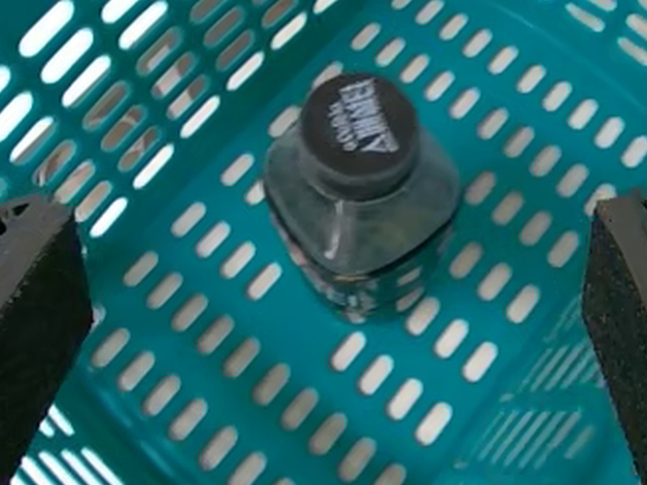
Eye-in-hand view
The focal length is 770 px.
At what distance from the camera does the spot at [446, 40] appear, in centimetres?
44.2
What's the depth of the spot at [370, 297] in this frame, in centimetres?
33.8
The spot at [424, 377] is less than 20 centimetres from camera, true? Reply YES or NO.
NO
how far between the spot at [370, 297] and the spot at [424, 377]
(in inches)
2.8
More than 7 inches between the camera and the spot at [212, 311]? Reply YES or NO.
YES
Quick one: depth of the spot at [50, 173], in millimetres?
347
